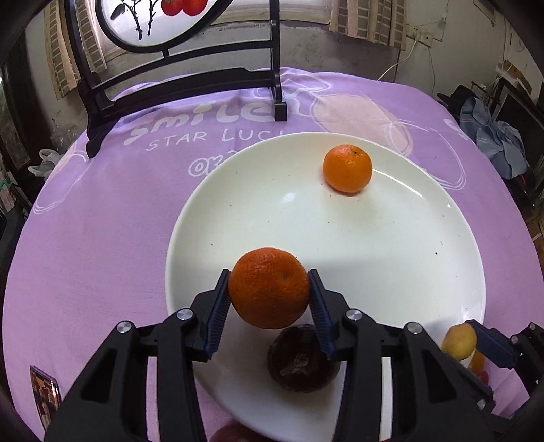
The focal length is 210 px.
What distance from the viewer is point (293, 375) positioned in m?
0.088

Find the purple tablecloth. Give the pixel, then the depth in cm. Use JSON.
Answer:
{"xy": [101, 221], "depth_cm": 17.6}

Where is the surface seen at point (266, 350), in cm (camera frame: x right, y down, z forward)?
(-0.1, 8.0, 11.5)

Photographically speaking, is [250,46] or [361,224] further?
[250,46]

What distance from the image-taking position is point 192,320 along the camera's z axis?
74 mm

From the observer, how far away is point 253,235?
16.2cm

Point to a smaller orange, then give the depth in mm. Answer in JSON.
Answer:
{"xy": [346, 168], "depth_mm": 162}

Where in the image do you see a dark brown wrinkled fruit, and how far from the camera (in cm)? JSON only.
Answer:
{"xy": [301, 360], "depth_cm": 9.2}

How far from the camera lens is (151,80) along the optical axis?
2.303ft

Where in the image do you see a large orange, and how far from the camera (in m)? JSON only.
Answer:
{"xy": [268, 287], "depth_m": 0.097}

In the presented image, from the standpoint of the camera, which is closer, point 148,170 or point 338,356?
point 338,356

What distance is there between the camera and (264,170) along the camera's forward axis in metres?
0.182

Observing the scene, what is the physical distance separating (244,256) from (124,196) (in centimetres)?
17.9

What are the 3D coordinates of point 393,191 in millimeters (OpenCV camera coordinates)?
(125, -32, 183)

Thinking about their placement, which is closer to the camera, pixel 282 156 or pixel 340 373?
pixel 340 373

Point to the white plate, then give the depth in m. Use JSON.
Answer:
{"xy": [390, 258], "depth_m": 0.150}

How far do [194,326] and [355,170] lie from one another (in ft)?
0.523

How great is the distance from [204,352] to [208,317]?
0.055 feet

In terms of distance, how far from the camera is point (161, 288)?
0.470 feet

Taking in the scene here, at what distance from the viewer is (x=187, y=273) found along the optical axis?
123 millimetres

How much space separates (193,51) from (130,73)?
11.5 cm

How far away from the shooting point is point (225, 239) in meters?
0.156
